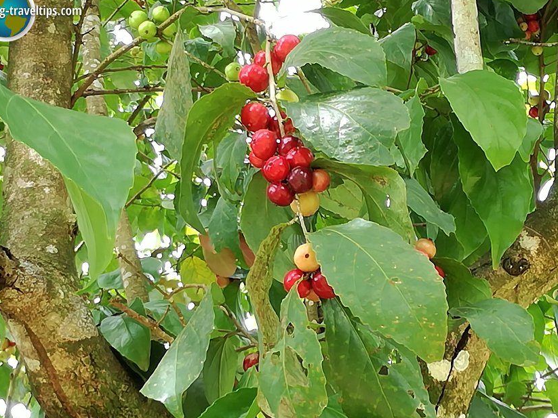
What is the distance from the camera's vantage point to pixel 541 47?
1204mm

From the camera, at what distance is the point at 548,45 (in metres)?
1.10

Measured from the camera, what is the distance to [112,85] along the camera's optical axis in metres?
1.79

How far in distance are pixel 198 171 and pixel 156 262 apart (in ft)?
1.36

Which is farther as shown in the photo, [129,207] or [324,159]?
[129,207]

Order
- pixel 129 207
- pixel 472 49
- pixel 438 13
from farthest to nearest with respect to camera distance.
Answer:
pixel 129 207 → pixel 438 13 → pixel 472 49

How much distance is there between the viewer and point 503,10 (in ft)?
3.81

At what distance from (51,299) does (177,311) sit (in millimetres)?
174

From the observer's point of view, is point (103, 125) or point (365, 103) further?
point (365, 103)

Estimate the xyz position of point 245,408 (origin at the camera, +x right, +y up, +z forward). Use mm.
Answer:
(-26, -155, 512)

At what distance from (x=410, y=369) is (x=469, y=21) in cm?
40

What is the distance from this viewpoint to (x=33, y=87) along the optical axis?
88 cm

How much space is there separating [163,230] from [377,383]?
1387mm

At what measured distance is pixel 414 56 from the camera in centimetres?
100

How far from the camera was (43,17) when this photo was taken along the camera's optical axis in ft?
3.08

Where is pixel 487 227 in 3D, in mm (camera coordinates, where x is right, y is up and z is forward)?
(201, -18, 628)

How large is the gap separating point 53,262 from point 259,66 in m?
0.35

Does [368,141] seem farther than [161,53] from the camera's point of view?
No

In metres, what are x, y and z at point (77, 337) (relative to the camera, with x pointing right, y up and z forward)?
(-0.20, -0.13, 0.68)

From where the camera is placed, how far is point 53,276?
71cm

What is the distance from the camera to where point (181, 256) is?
1.49m

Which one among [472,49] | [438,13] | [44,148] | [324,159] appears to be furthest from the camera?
[438,13]

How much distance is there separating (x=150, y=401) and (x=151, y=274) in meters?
0.39
